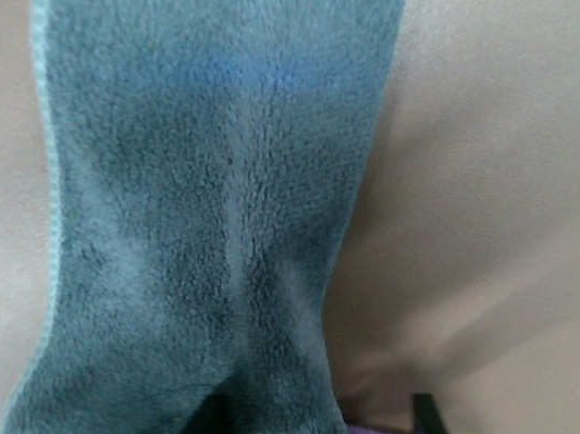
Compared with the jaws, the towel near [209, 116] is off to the left.
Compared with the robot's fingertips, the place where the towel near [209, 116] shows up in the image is higher.
